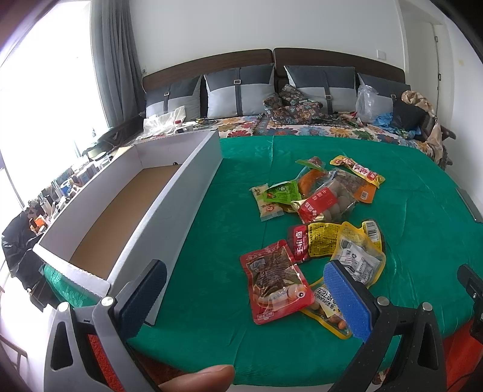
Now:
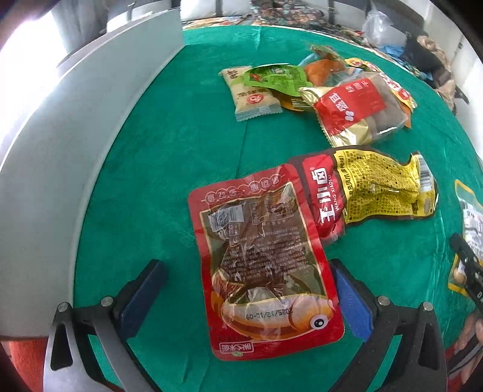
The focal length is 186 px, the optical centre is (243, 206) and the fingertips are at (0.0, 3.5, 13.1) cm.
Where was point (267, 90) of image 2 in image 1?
[276, 203]
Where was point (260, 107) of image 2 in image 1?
[273, 213]
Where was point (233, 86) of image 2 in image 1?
[258, 200]
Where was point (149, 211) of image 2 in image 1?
[217, 263]
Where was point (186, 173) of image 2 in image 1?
[236, 247]
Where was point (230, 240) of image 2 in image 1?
[260, 271]
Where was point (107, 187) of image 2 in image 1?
[190, 251]
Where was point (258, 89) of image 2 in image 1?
[271, 202]
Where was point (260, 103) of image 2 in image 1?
[273, 210]
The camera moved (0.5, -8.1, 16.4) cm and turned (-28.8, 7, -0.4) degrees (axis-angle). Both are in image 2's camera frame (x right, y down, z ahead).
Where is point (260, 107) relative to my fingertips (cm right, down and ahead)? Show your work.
Same point in image 1: (273, 213)
Lens distortion: too large to triangulate
Estimated depth: about 16.7 cm
Right of the camera: about 1.7 cm
Down from the camera: about -10.0 cm
Offset = (right, down, depth) - fingertips = (1.7, -10.0, 16.7) - (0.0, 3.5, 13.1) = (1.7, -13.5, 3.6) cm
Between the fingers? no
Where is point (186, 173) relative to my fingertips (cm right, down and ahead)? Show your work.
Same point in image 1: (236, 247)
Lens distortion: too large to triangulate
Estimated depth: about 15.3 cm
Right of the camera: about -4.9 cm
Down from the camera: about -2.8 cm
Offset = (right, down, depth) - fingertips = (-4.9, -2.8, 15.3) - (0.0, 3.5, 13.1) = (-4.9, -6.3, 2.2) cm
Between the fingers? no
